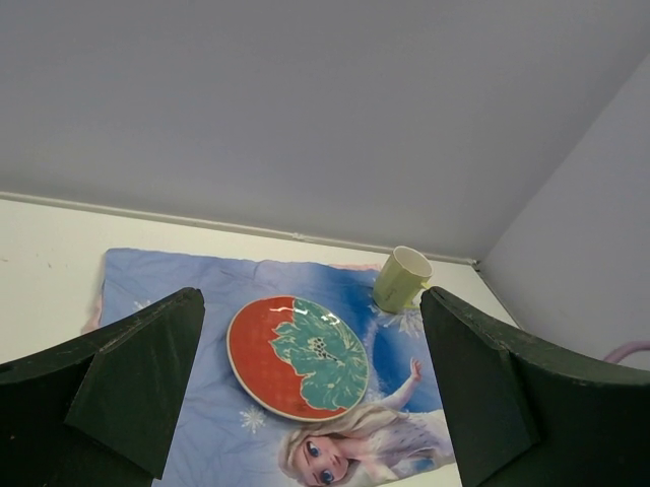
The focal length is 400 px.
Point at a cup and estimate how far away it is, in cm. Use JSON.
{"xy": [403, 279], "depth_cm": 70.3}
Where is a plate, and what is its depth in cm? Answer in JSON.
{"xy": [297, 357], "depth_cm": 57.8}
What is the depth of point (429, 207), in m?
0.91
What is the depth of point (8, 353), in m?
0.43
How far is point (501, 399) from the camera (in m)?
0.08
